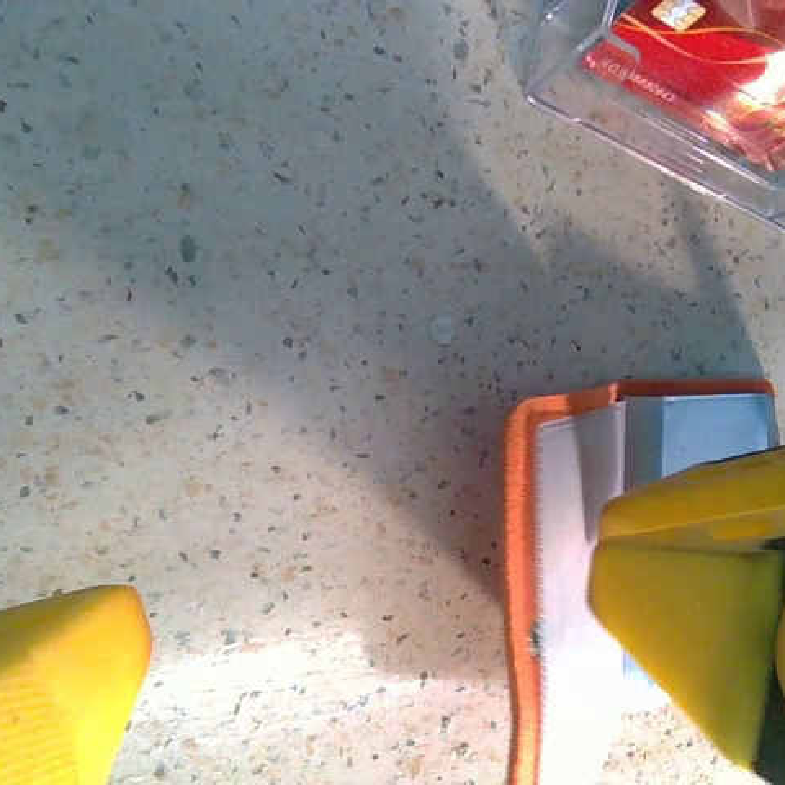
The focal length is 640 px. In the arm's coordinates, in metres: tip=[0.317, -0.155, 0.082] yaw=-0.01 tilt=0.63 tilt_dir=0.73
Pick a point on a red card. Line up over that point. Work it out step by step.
Red card: pixel (746, 66)
Where the gripper would land: (324, 514)
Error right in the image ≈ 0.106 m
Error up in the image ≈ 0.115 m
Image right, in the arm's axes = (cos(yaw), sin(yaw)) = (cos(-0.01), sin(-0.01)) = (1.000, -0.010)
Image up, in the arm's axes = (-sin(yaw), cos(yaw)) = (0.010, 1.000)
Move = error right × image right + error up × image up = 0.106 × (1.000, -0.010) + 0.115 × (0.010, 1.000) = (0.107, 0.114) m
New position = tip + move = (0.317, -0.155) + (0.107, 0.114) = (0.424, -0.041) m
Distance to move = √(0.107² + 0.114²) = 0.156 m
Lined up to begin with (within 0.02 m)? 0.156 ≥ 0.02, so no
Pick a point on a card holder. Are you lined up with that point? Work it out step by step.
Card holder: pixel (574, 540)
Where the gripper would land: (324, 514)
Error right in the image ≈ 0.071 m
Error up in the image ≈ -0.015 m
Image right, in the arm's axes = (cos(yaw), sin(yaw)) = (cos(-0.01), sin(-0.01)) = (1.000, -0.010)
Image up, in the arm's axes = (-sin(yaw), cos(yaw)) = (0.010, 1.000)
Move = error right × image right + error up × image up = 0.071 × (1.000, -0.010) + (-0.015) × (0.010, 1.000) = (0.071, -0.016) m
New position = tip + move = (0.317, -0.155) + (0.071, -0.016) = (0.388, -0.171) m
Distance to move = √(0.071² + (-0.016)²) = 0.073 m
Lined up (within 0.02 m)? 0.073 ≥ 0.02, so no
